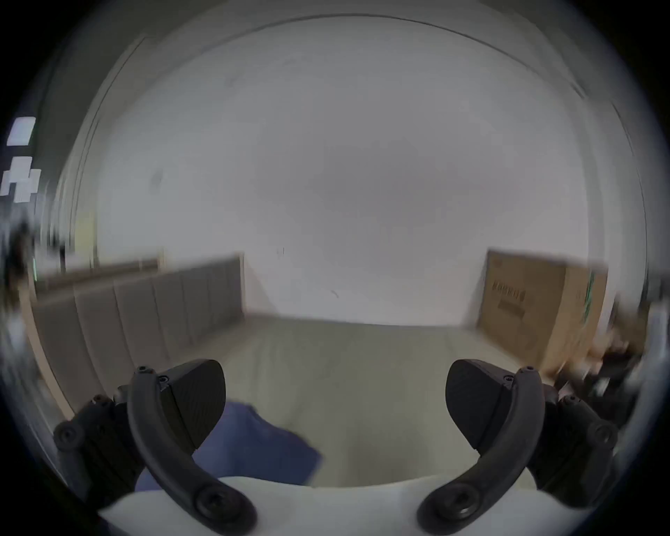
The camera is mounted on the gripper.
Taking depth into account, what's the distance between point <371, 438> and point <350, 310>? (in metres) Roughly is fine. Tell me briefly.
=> approx 0.77 m
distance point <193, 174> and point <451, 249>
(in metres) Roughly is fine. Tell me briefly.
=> Best guess: 1.81 m.
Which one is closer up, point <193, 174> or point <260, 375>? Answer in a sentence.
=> Point <260, 375> is closer.
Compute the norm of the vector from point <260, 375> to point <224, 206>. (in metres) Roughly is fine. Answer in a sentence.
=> I'd say 1.04 m.
